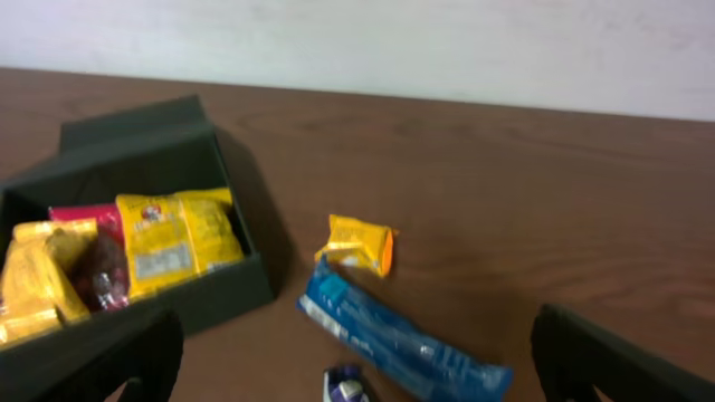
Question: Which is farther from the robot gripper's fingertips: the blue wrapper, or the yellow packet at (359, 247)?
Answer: the yellow packet

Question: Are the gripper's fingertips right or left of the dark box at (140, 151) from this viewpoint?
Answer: right

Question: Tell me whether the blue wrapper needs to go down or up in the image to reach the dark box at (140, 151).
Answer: up

